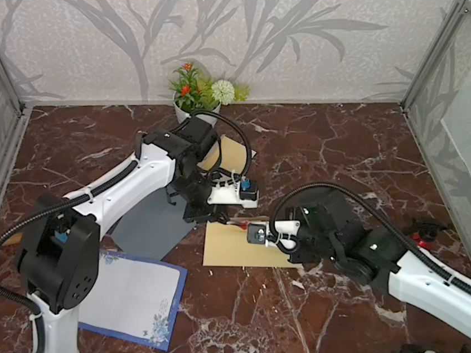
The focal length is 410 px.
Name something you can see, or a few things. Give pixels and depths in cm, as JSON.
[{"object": "blue floral letter paper", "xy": [137, 300], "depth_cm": 85.9}, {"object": "artificial flower plant", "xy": [190, 88], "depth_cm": 104.4}]
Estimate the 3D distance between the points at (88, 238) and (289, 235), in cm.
35.2
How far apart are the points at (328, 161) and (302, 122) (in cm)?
15.0
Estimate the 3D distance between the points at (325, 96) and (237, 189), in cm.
66.1
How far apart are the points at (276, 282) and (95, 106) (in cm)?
71.2
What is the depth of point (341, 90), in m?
1.250
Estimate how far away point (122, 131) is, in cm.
116.7
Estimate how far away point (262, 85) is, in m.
1.228
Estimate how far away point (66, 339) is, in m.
0.637
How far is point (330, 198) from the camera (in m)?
0.604
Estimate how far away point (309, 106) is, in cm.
122.4
